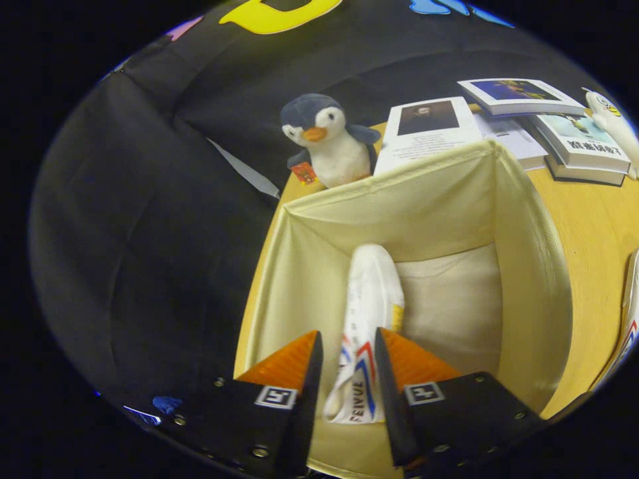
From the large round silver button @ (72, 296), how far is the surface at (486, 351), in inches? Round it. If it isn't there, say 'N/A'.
N/A

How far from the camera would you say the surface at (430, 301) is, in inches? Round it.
8 inches.

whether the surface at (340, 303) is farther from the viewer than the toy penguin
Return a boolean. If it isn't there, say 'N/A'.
False

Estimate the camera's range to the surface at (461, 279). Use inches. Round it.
8 inches.

